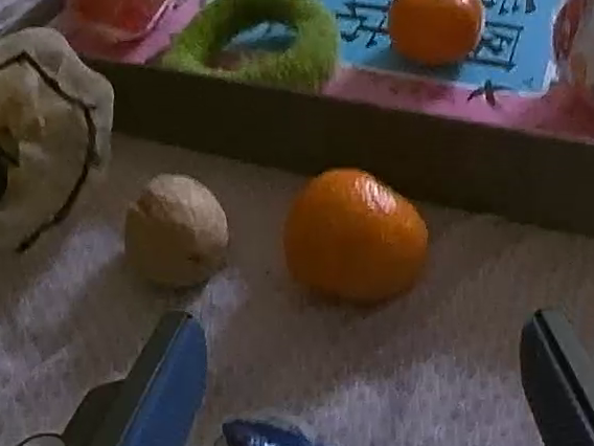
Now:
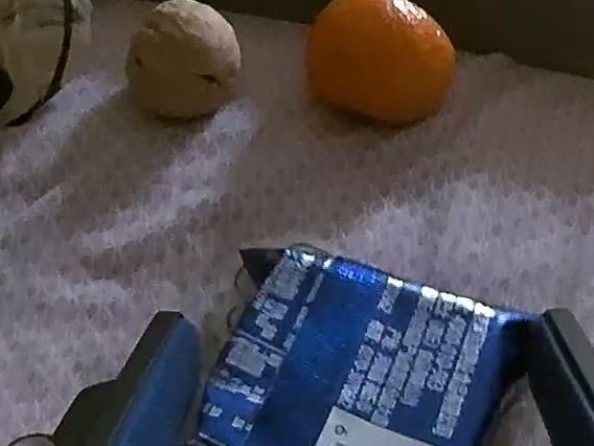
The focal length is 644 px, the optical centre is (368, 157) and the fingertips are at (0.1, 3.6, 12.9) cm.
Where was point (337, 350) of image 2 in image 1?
out of view
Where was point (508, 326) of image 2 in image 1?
out of view
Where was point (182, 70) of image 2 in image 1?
[170, 252]
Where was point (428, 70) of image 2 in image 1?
[396, 258]
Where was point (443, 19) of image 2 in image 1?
[424, 191]
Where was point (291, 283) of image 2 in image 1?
out of view
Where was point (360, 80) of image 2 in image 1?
[329, 268]
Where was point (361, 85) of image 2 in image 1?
[331, 273]
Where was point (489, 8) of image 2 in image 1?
[478, 171]
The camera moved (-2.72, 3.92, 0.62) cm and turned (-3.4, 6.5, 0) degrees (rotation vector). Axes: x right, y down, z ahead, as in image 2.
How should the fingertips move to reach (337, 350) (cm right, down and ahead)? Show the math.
Match in image 1: out of view, so can't triangulate
Estimated depth ≈ 11.3 cm
Right of the camera = (x - centre x) * depth / focal length = (337 - 368) * 11.3 / 644 = -0.5 cm
Down from the camera = (y - centre y) * depth / focal length = (350 - 157) * 11.3 / 644 = 3.4 cm
From the fingertips = (right, down, depth) - fingertips = (-0.5, 3.4, 11.3) - (0.1, 3.6, 12.9) = (-0.6, -0.2, -1.6) cm
Between the fingers? yes
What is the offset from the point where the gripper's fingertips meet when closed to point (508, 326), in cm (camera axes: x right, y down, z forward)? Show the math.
Match in image 1: out of view, so can't triangulate
Estimated depth ≈ 12.0 cm
Right of the camera ≈ 2.7 cm
Down from the camera ≈ 3.3 cm
From the fingertips = (right, down, depth) - fingertips = (2.7, 3.3, 12.0) - (0.1, 3.6, 12.9) = (2.6, -0.3, -0.9) cm
Between the fingers? maybe
